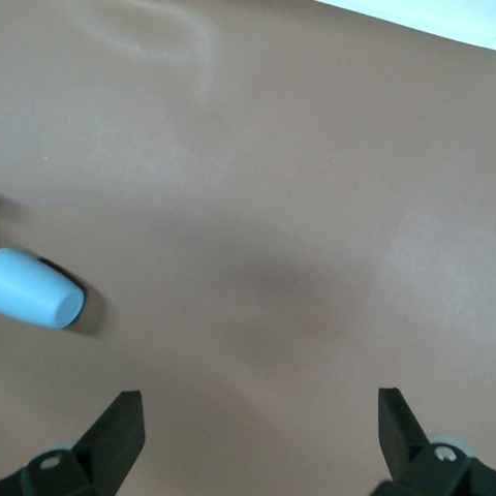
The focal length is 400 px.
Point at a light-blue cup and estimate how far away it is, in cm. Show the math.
Location: (10, 283)
Endpoints: (15, 318), (38, 260)
Apparent size = √((38 − 15)² + (318 − 260)²) = 62 px
Physical size ≈ 7.3 cm
Depth = focal length × physical size ÷ apparent size = 400 × 7.3 ÷ 62 = 47.1 cm
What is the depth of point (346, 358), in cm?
43.4
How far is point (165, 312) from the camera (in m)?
0.48
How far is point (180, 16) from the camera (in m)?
0.50
